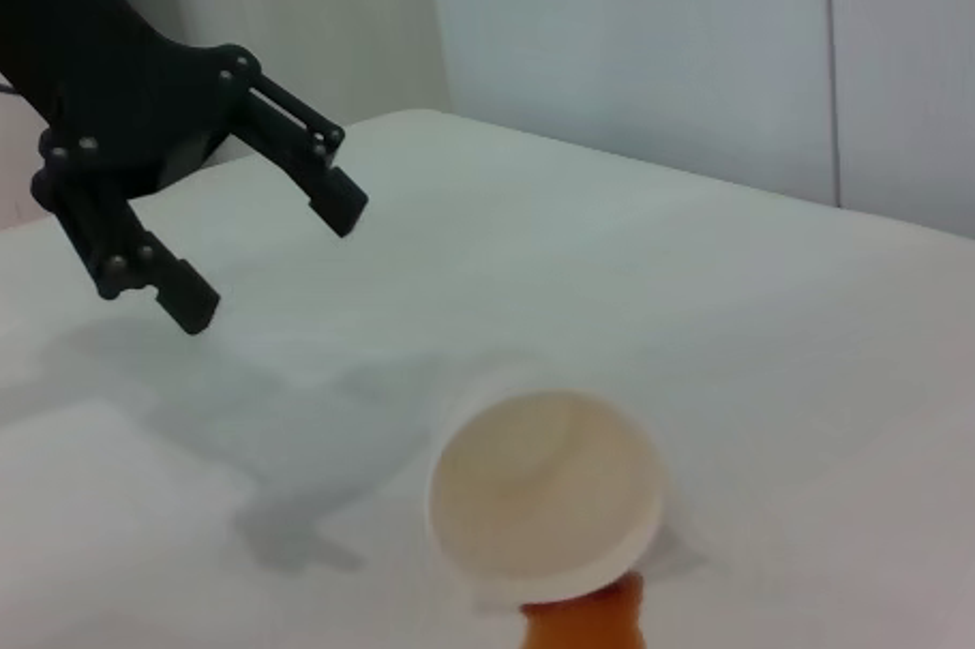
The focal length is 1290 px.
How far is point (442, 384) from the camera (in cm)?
56.8
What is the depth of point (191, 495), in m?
0.51
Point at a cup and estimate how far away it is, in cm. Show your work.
Position in the image: (547, 478)
Edge pixels: (491, 606), (591, 395)
Apparent size = sqrt((591 - 491)^2 + (606 - 395)^2) = 233 px
Physical size: about 7.6 cm
Distance from the camera = focal length * physical size / apparent size = 1290 * 7.6 / 233 = 42.1 cm
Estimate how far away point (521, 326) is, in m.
0.61
